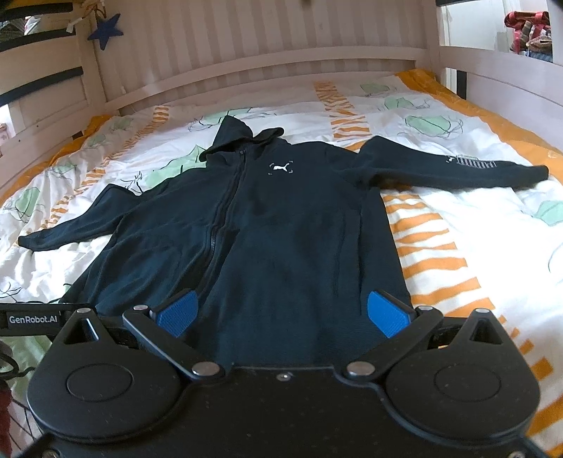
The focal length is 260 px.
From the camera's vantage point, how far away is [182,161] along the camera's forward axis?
25.13 inches

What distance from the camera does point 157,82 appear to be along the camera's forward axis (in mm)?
1115

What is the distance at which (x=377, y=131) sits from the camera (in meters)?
0.57

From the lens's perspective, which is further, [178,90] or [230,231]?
[178,90]

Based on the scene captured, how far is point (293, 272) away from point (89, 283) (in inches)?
10.85

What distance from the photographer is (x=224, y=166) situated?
520 millimetres

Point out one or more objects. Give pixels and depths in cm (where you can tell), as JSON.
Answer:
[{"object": "black zip hoodie", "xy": [274, 240], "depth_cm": 30.1}, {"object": "small white logo", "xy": [285, 168], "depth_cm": 46.2}, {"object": "pale wooden slatted headboard", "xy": [281, 46], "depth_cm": 103.9}, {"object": "blue star", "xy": [104, 31]}]

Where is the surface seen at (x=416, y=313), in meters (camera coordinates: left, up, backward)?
(-0.051, -0.032, -0.089)

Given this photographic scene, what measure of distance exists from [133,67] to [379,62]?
1.32m

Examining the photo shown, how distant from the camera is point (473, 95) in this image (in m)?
0.72

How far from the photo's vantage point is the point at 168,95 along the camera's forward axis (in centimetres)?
118.5

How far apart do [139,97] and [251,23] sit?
28.42 inches

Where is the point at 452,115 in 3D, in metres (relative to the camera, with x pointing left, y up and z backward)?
(-0.469, 0.325, -0.568)

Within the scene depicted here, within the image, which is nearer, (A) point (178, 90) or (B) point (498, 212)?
(B) point (498, 212)

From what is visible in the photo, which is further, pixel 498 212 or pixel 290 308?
pixel 498 212

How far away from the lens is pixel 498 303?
170mm

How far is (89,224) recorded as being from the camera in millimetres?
413

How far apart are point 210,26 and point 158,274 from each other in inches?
50.94
